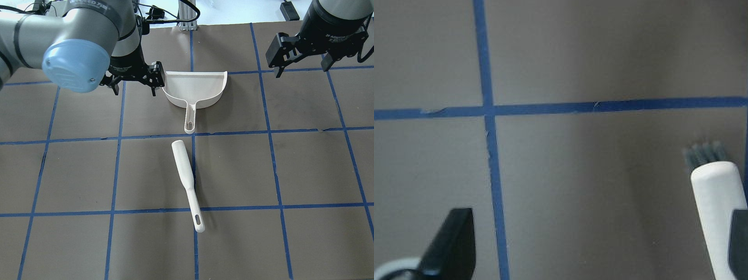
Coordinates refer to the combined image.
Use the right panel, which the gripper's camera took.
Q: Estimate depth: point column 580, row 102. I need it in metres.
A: about 0.380 metres
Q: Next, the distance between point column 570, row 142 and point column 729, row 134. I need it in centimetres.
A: about 14.4 centimetres
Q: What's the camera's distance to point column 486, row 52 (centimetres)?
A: about 36.7 centimetres
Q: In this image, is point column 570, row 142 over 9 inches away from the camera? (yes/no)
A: yes
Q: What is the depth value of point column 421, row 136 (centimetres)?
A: about 39.3 centimetres
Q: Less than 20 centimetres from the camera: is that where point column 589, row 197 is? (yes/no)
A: no
